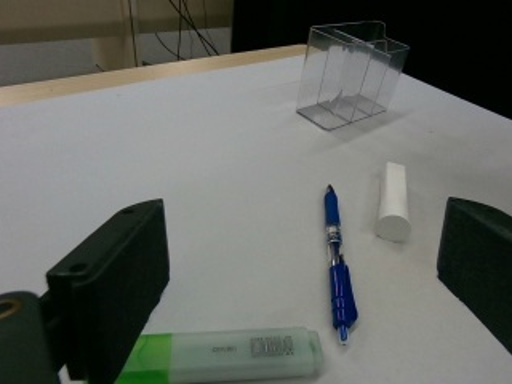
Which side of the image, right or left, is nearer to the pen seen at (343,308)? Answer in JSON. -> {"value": "right"}
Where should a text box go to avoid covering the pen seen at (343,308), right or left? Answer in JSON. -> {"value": "left"}
